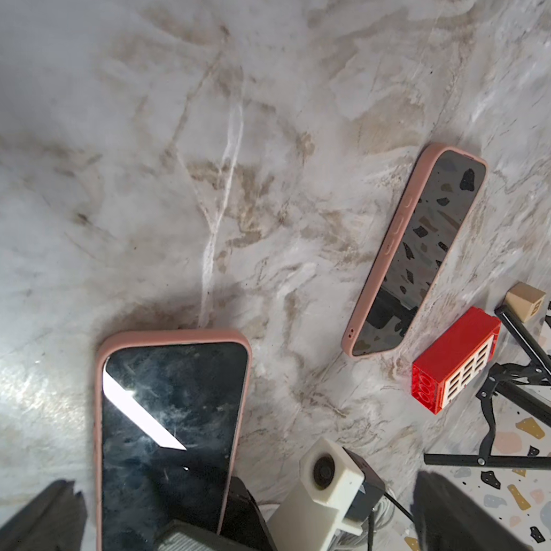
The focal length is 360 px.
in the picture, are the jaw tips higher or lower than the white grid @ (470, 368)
In the picture, the jaw tips appear lower than the white grid @ (470, 368).
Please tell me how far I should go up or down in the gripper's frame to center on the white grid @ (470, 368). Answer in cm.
You'd move 15.2 centimeters down.
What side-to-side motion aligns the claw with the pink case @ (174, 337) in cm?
It's 3.4 centimeters left.
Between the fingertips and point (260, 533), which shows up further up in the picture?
The fingertips are further up in the picture.
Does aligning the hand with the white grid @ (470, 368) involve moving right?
Yes
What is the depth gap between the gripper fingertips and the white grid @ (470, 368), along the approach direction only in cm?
The white grid @ (470, 368) is 24.2 centimeters ahead.
